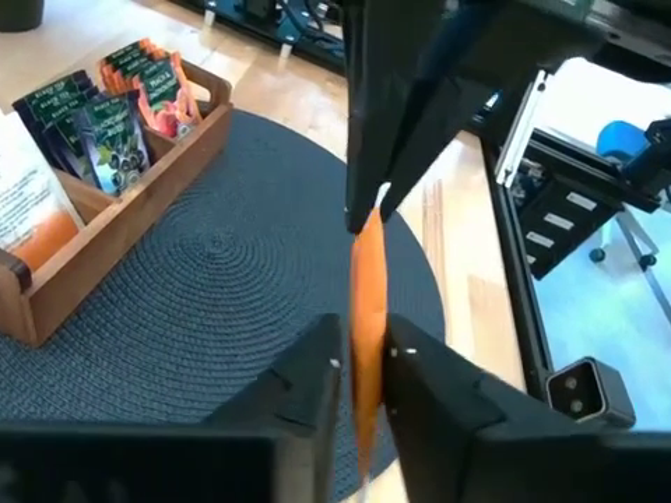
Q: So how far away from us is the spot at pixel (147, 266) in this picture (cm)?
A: 30.2 cm
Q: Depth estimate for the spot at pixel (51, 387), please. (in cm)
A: 22.8 cm
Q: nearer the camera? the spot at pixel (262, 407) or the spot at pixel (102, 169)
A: The spot at pixel (262, 407)
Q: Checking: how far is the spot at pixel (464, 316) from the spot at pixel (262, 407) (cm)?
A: 36.1 cm
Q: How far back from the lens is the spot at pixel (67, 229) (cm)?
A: 27.1 cm
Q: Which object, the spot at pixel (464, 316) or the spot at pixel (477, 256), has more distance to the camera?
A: The spot at pixel (477, 256)
